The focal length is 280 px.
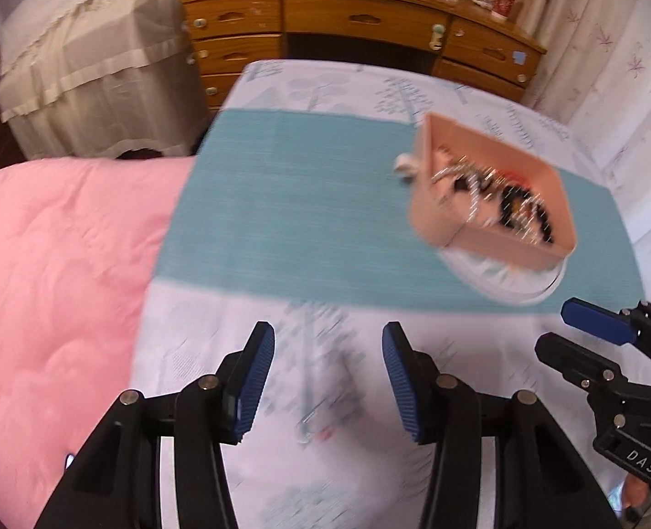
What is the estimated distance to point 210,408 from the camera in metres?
0.069

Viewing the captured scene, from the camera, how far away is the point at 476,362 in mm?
194

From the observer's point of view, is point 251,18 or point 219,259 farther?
point 251,18

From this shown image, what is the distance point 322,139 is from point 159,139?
1.050 meters

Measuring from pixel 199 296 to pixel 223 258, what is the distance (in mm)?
37

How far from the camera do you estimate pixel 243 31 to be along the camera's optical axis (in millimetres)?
639

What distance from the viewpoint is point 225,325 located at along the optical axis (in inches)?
7.93

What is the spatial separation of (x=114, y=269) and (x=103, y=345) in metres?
0.117

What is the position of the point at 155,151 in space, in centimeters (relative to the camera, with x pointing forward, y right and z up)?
(104.9, -79.3, 51.2)

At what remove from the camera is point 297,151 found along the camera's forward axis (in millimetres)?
275

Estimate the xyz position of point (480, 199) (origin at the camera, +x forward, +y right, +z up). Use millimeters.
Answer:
(256, 162, 67)

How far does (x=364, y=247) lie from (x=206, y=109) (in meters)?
1.178

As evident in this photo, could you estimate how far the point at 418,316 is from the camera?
209 mm

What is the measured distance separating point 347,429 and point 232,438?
0.133m

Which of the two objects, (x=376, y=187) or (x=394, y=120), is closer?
(x=376, y=187)

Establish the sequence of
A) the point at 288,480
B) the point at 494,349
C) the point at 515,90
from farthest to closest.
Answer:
the point at 515,90 > the point at 494,349 > the point at 288,480

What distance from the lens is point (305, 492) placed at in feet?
0.501

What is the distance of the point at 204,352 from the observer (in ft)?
0.629

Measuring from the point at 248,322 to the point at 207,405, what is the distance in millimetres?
137

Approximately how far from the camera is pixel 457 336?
0.203 metres

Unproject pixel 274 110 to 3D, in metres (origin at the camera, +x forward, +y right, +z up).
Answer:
(0.304, -0.064, 0.188)

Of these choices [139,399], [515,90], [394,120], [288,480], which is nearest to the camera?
[139,399]

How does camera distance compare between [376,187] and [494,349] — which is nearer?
[494,349]
